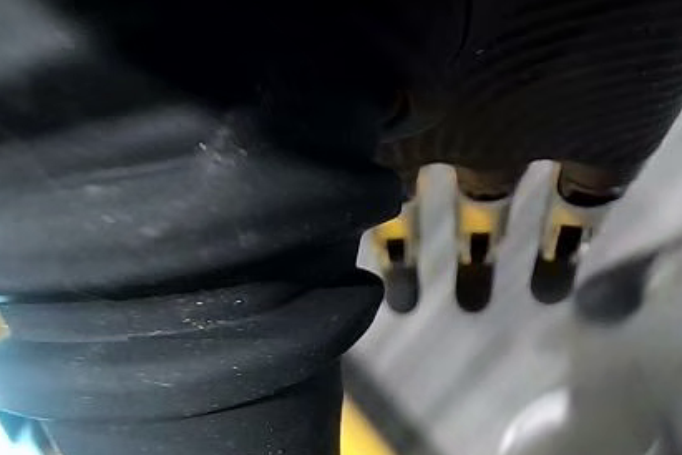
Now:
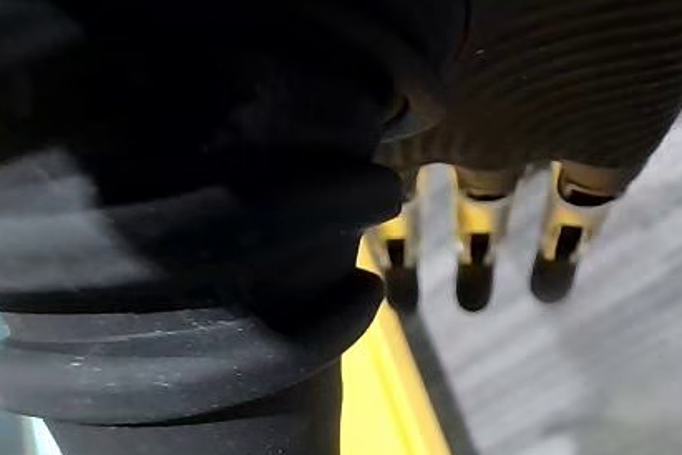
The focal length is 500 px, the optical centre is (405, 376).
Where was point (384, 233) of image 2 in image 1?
on the gripper
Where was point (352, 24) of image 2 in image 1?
on the gripper
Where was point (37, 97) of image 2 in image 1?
on the gripper
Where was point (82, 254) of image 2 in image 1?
on the gripper
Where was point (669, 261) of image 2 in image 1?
hidden
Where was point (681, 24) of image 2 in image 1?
on the gripper
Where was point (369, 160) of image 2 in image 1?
on the gripper
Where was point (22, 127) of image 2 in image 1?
on the gripper
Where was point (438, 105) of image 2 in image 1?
on the gripper
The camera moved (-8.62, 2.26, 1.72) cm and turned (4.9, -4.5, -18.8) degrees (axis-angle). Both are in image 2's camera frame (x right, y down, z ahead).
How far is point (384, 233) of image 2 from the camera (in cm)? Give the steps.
Same point in image 1: it moves with the camera, so can't triangulate
Estimated depth ≈ 14.9 cm
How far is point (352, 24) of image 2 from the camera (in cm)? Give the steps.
Same point in image 1: it moves with the camera, so can't triangulate
Estimated depth ≈ 5.0 cm
